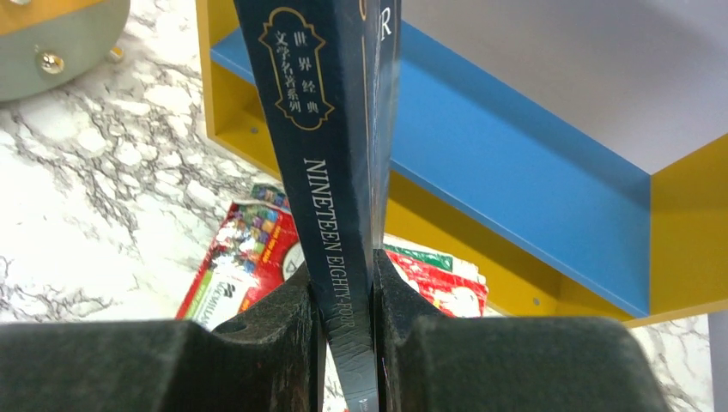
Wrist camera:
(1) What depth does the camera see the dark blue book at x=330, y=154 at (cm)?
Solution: roughly 6cm
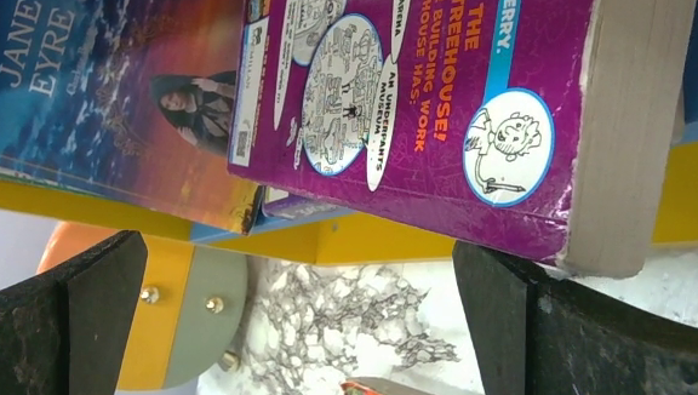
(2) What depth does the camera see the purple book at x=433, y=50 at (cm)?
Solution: roughly 13cm
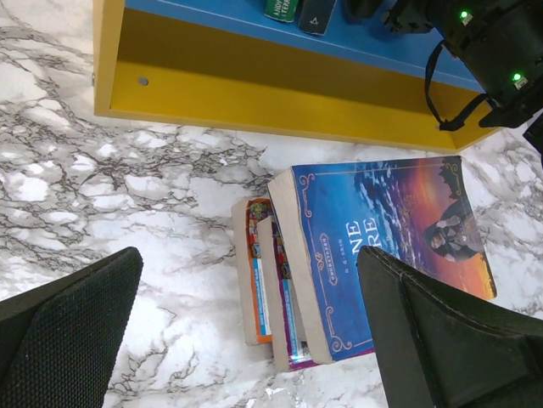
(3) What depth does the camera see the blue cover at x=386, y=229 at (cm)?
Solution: roughly 31cm
